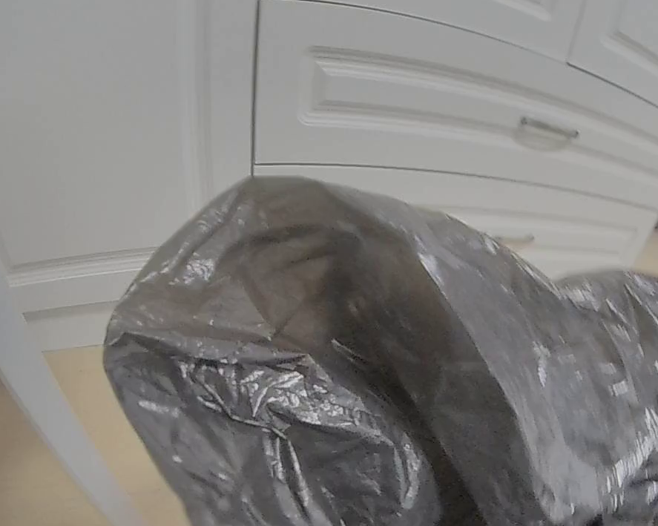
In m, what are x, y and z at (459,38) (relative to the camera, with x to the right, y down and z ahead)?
(0.147, -0.271, 0.427)

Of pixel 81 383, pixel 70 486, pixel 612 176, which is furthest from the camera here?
pixel 612 176

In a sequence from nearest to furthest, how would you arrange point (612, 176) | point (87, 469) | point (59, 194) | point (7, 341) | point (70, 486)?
point (7, 341), point (87, 469), point (70, 486), point (59, 194), point (612, 176)

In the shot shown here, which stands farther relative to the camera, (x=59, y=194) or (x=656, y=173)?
(x=656, y=173)

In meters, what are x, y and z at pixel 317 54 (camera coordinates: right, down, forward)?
(-0.014, -0.228, 0.410)

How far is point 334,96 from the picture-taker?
0.438m

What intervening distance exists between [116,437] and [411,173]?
50.6 cm

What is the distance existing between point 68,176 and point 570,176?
0.695 metres

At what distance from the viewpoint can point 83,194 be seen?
419 millimetres

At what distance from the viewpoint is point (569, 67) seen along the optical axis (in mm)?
466

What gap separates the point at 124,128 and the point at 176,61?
90 millimetres

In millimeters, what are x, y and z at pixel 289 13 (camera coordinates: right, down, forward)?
(-41, -261, 381)

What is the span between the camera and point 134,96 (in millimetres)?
385

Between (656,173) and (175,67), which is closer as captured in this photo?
(175,67)

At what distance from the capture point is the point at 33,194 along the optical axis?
39.8 centimetres

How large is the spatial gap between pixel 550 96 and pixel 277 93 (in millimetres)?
363

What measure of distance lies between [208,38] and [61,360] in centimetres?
47.8

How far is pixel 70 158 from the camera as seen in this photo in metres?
0.395

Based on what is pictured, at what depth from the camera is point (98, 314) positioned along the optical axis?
50.9 cm

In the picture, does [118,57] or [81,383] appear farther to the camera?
[81,383]

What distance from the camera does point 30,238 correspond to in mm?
421

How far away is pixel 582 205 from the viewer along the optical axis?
601mm

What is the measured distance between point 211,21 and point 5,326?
0.344 m
